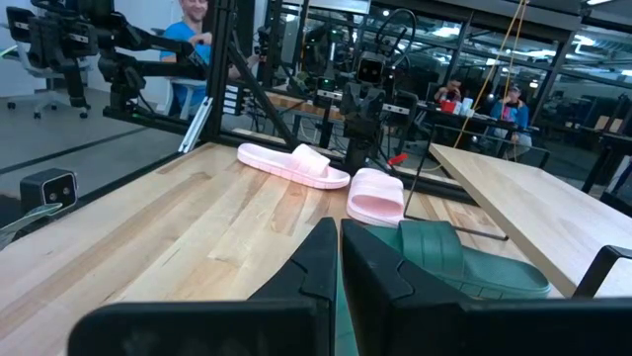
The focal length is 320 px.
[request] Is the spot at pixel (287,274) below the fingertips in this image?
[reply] yes
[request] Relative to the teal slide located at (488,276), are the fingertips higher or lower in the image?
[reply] higher
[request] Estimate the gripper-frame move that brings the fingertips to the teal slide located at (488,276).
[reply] right 207 mm, down 205 mm and forward 238 mm
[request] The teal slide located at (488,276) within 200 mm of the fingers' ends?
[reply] no
